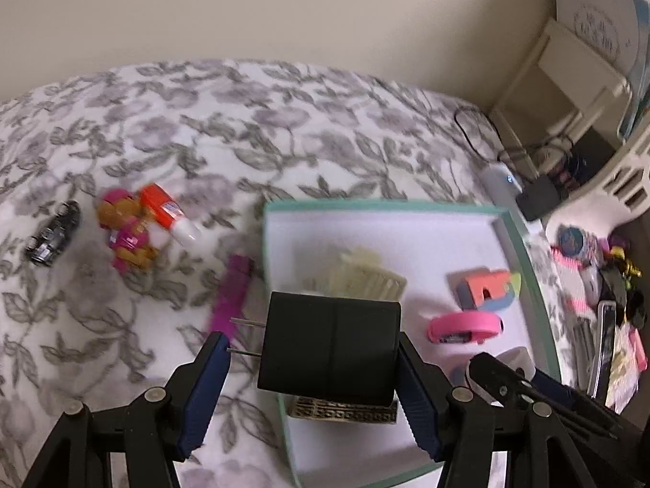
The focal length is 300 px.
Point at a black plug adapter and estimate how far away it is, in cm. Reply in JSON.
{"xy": [330, 348], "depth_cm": 10.2}
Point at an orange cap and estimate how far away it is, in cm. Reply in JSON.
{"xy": [168, 215], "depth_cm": 22.6}
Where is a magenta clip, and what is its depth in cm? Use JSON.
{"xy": [232, 301], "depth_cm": 21.8}
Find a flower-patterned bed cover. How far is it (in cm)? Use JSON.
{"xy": [66, 133], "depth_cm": 27.1}
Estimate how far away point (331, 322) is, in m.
0.106
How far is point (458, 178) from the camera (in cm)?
34.1
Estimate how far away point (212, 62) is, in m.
0.370
